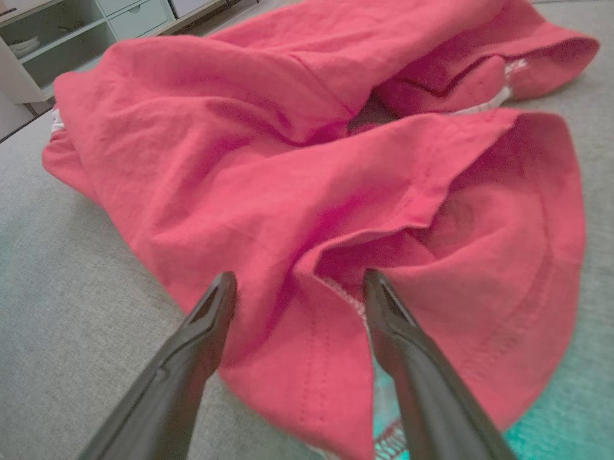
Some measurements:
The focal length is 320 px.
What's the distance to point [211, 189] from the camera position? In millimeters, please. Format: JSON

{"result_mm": 144}

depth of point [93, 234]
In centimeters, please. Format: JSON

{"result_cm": 19.6}

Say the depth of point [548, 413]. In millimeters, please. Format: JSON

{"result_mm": 85}

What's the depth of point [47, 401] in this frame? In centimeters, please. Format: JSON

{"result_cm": 13.8}

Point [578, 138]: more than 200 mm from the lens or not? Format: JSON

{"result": false}

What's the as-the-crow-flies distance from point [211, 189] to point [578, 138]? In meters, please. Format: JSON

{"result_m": 0.156}

